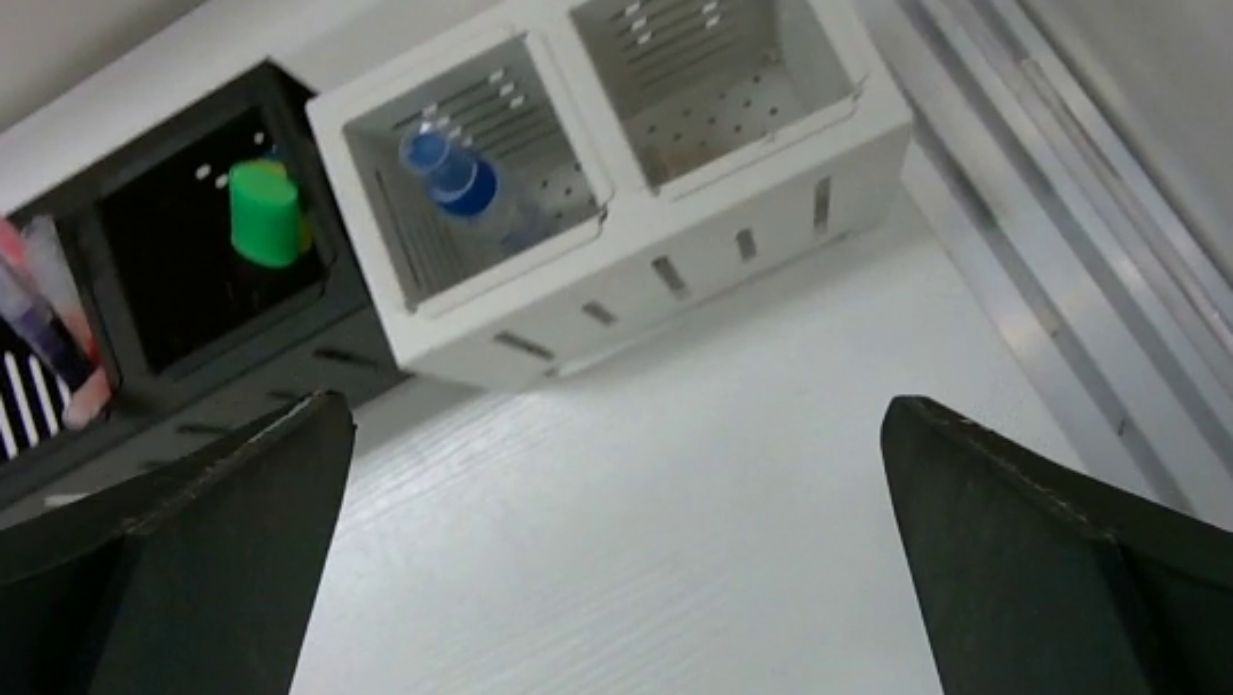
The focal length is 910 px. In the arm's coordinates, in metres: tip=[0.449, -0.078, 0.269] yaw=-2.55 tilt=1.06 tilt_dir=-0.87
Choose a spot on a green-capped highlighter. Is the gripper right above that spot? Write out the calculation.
Green-capped highlighter: at (264, 212)
Where the gripper would land: (730, 447)
Offset right in the image ~ -0.148 m
Offset up in the image ~ 0.078 m
Image right, in the arm's axes = (cos(yaw), sin(yaw)) = (cos(-2.55), sin(-2.55)) = (-0.830, -0.558)
Image up, in the arm's axes = (-sin(yaw), cos(yaw)) = (0.558, -0.830)
Move = offset right * image right + offset up * image up = -0.148 * (-0.830, -0.558) + 0.078 * (0.558, -0.830) = (0.166, 0.018) m
Target = tip + move = (0.449, -0.078) + (0.166, 0.018) = (0.615, -0.060) m
Length of the move = sqrt(0.166**2 + 0.018**2) = 0.167 m
Lined up (within 0.02 m)? 0.167 >= 0.02, so no
